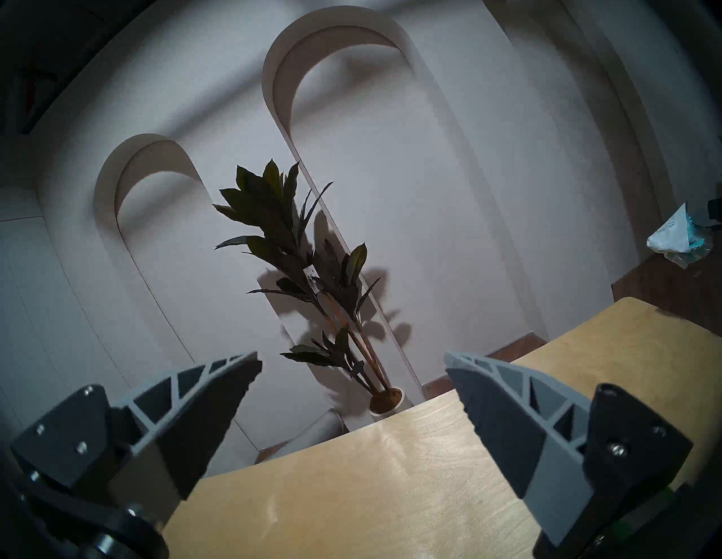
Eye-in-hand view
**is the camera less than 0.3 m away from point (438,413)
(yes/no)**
no

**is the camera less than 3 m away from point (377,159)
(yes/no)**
yes

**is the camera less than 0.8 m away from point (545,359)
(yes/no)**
yes

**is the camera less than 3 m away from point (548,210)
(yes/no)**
yes

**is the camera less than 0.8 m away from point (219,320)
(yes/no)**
no

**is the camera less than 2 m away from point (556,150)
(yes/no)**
yes

